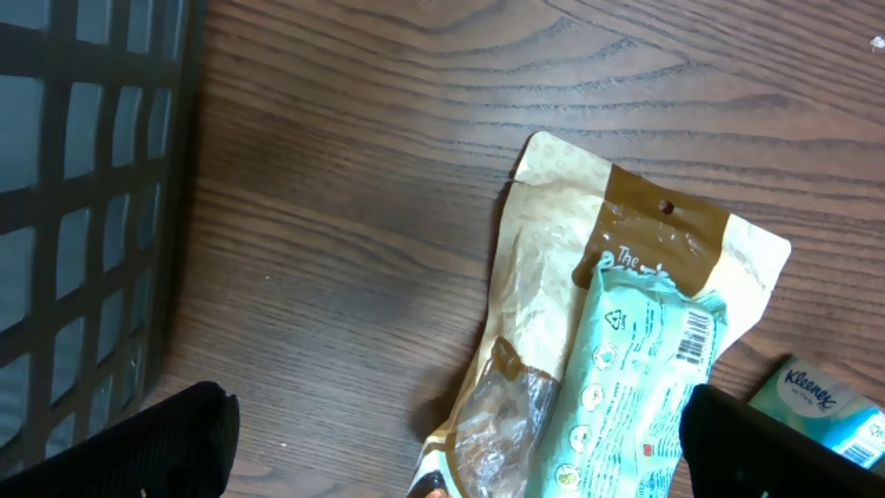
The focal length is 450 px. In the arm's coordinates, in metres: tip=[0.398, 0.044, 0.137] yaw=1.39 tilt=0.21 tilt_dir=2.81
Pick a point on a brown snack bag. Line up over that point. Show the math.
Brown snack bag: at (591, 216)
Spot straight below the gripper: (434, 246)
Error right in the image ≈ 0.075 m
Error up in the image ≈ 0.020 m
Image right, in the arm's axes = (cos(yaw), sin(yaw)) = (cos(1.39), sin(1.39)) = (0.180, 0.984)
Image up, in the arm's axes = (-sin(yaw), cos(yaw)) = (-0.984, 0.180)
Move = error right · image right + error up · image up = 0.075 · (0.180, 0.984) + 0.020 · (-0.984, 0.180) = (-0.006, 0.077) m
Target = tip + move = (0.398, 0.044) + (-0.006, 0.077) = (0.392, 0.121) m
Length of the move = √((-0.006)² + 0.077²) = 0.077 m
Lined up already (within 0.02 m)? 0.077 ≥ 0.02, so no
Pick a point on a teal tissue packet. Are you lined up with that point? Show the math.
Teal tissue packet: at (650, 336)
Spot straight below the gripper: (434, 246)
Error right in the image ≈ 0.098 m
Error up in the image ≈ -0.032 m
Image right, in the arm's axes = (cos(yaw), sin(yaw)) = (cos(1.39), sin(1.39)) = (0.180, 0.984)
Image up, in the arm's axes = (-sin(yaw), cos(yaw)) = (-0.984, 0.180)
Move = error right · image right + error up · image up = 0.098 · (0.180, 0.984) + (-0.032) · (-0.984, 0.180) = (0.049, 0.091) m
Target = tip + move = (0.398, 0.044) + (0.049, 0.091) = (0.447, 0.135) m
Length of the move = √(0.049² + 0.091²) = 0.103 m
Lined up (within 0.02 m)? 0.103 ≥ 0.02, so no
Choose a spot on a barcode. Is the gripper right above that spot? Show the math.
Barcode: at (696, 338)
Spot straight below the gripper: (434, 246)
Error right in the image ≈ 0.125 m
Error up in the image ≈ -0.036 m
Image right, in the arm's axes = (cos(yaw), sin(yaw)) = (cos(1.39), sin(1.39)) = (0.180, 0.984)
Image up, in the arm's axes = (-sin(yaw), cos(yaw)) = (-0.984, 0.180)
Move = error right · image right + error up · image up = 0.125 · (0.180, 0.984) + (-0.036) · (-0.984, 0.180) = (0.058, 0.117) m
Target = tip + move = (0.398, 0.044) + (0.058, 0.117) = (0.456, 0.161) m
Length of the move = √(0.058² + 0.117²) = 0.131 m
Lined up (within 0.02 m)? 0.131 ≥ 0.02, so no
